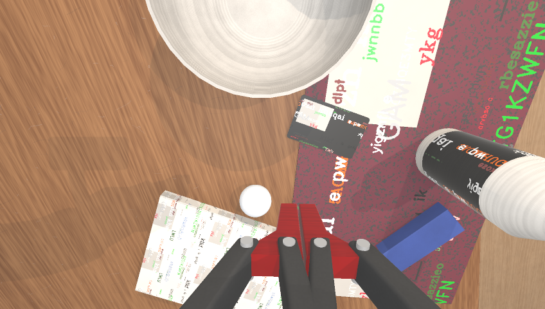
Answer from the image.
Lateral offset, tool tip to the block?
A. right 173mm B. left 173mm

A

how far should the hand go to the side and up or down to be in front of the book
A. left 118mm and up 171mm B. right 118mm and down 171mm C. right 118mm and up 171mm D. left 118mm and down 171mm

D

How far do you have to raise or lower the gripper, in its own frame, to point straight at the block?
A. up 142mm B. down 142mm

B

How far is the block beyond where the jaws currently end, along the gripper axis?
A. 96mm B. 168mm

B

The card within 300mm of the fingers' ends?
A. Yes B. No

A

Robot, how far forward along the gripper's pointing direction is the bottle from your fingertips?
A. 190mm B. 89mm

B

